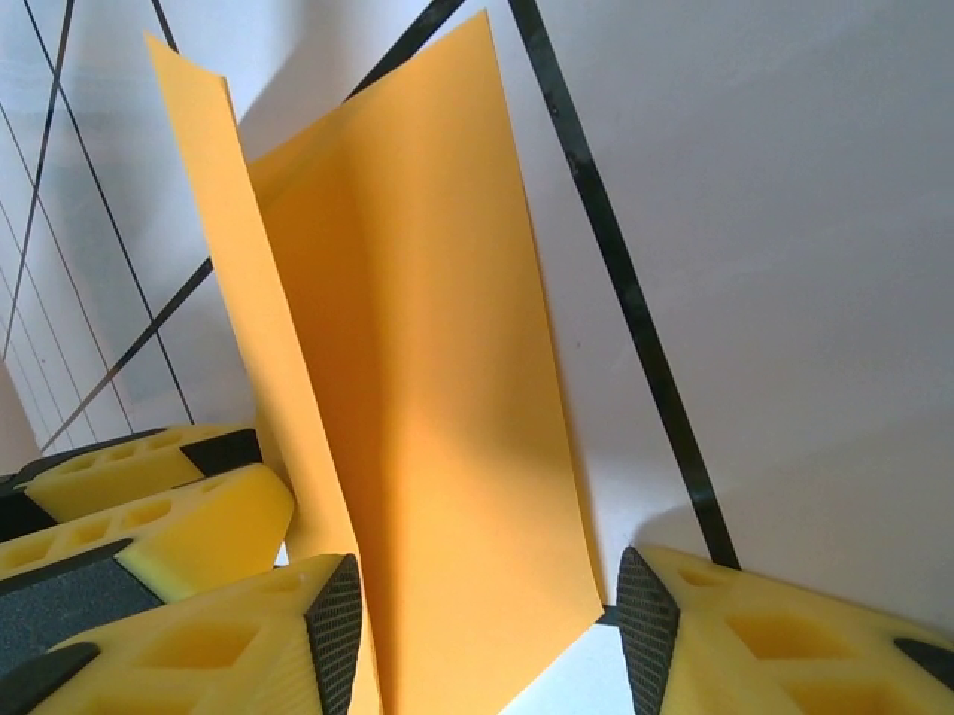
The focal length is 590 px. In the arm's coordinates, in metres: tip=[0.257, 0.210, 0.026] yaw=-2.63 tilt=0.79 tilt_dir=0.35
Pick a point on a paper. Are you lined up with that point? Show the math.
Paper: at (418, 373)
Going straight down, the gripper lands at: (552, 535)
Error right in the picture ≈ -0.033 m
Error up in the picture ≈ 0.023 m
Picture right, in the arm's axes = (cos(yaw), sin(yaw)) = (cos(-2.63), sin(-2.63)) = (-0.872, -0.490)
Picture up, in the arm's axes = (-sin(yaw), cos(yaw)) = (0.490, -0.872)
Move = error right · picture right + error up · picture up = -0.033 · (-0.872, -0.490) + 0.023 · (0.490, -0.872) = (0.040, -0.004) m
Target = tip + move = (0.257, 0.210) + (0.040, -0.004) = (0.297, 0.206) m
Length of the move = √(0.040² + (-0.004)²) = 0.040 m
Lined up (within 0.02 m)? 0.040 ≥ 0.02, so no
